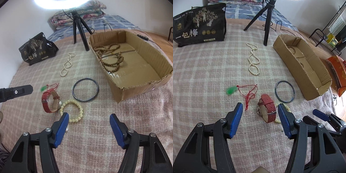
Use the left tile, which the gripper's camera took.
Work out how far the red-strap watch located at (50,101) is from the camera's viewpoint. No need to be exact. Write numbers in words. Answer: twenty-two centimetres
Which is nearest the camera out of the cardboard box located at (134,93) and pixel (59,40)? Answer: the cardboard box located at (134,93)
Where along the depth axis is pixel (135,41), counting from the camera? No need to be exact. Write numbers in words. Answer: twenty-three centimetres
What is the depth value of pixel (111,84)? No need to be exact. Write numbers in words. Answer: fourteen centimetres
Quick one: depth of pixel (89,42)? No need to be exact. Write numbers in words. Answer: twenty-four centimetres
